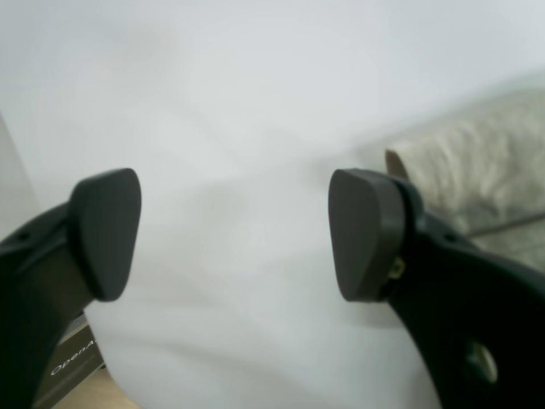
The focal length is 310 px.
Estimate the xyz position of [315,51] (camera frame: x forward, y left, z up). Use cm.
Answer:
(15.2, -2.0, 7.3)

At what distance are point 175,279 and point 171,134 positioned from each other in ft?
0.36

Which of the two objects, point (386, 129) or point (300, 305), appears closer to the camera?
point (386, 129)

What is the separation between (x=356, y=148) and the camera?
0.514ft

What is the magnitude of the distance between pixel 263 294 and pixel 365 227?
0.451 ft

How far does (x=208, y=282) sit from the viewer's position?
0.22 metres

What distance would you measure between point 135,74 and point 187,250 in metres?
0.12

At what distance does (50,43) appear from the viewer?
21.6 cm

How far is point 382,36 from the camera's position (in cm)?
14.0

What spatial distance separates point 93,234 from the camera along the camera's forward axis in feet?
0.25

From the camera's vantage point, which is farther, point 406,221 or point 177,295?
point 177,295

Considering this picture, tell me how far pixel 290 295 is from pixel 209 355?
9.9 cm

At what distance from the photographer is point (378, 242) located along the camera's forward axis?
7.4cm

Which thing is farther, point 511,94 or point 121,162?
point 121,162

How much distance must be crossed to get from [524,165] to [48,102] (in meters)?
0.30

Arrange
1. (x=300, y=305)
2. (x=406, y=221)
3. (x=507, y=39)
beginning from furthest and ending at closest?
1. (x=300, y=305)
2. (x=507, y=39)
3. (x=406, y=221)

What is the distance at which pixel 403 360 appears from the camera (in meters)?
0.18

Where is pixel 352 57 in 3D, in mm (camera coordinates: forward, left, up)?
(146, -36, 68)

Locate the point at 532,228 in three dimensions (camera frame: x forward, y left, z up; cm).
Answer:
(13.6, -10.6, -1.0)

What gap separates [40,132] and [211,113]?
174mm

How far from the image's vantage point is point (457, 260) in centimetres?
6.7

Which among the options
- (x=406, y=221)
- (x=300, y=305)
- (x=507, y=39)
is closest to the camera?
(x=406, y=221)

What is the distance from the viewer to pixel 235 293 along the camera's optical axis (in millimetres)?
212
